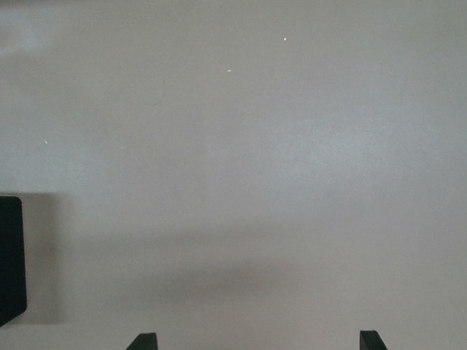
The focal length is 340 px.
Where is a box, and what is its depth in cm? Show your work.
Location: (9, 255)
Endpoints: (11, 196), (11, 319)
Apparent size = 319 - 196 = 123 px
Physical size: about 21.7 cm
Depth = focal length * physical size / apparent size = 340 * 21.7 / 123 = 60.0 cm
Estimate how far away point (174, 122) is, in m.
0.62
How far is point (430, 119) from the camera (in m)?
0.62
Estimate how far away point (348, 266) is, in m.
0.64
